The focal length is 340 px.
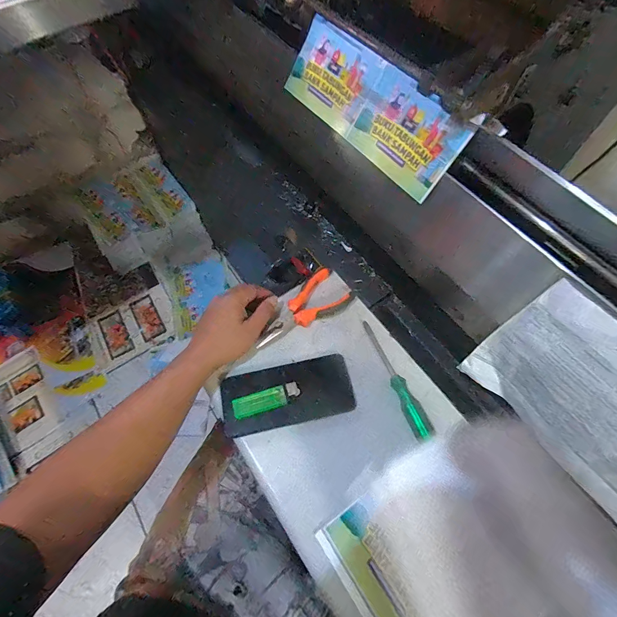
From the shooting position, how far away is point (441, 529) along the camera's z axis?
13.26 inches

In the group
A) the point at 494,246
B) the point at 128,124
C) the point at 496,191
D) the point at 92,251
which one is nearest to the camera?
the point at 496,191

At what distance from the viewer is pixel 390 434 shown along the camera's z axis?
39.5 centimetres

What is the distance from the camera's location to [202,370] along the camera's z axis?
404 millimetres

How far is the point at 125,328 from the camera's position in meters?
1.19

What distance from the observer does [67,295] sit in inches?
50.24

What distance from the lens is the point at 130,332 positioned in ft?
3.89

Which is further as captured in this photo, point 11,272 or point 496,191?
point 11,272

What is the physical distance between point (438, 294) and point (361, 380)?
27.7 cm

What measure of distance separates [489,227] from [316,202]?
0.33m

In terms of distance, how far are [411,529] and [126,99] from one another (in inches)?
53.64

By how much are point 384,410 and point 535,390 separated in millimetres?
202

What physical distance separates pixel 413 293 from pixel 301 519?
427mm

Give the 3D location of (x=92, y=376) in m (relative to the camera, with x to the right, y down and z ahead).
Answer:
(-0.721, 0.228, 1.119)

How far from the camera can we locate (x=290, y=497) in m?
0.39

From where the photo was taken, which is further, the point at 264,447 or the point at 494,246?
the point at 494,246

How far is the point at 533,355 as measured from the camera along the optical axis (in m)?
0.41

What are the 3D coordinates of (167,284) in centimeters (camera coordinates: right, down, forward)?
(-52.6, -9.1, 125.1)

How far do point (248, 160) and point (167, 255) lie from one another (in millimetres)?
486

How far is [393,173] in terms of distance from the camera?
1.485 feet

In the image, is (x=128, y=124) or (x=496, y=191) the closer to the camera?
(x=496, y=191)

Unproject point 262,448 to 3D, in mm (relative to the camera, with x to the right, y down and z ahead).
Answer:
(-56, 170, 406)

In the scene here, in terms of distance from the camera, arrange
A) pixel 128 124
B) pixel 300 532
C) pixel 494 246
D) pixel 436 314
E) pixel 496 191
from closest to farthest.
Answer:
pixel 300 532 < pixel 496 191 < pixel 494 246 < pixel 436 314 < pixel 128 124
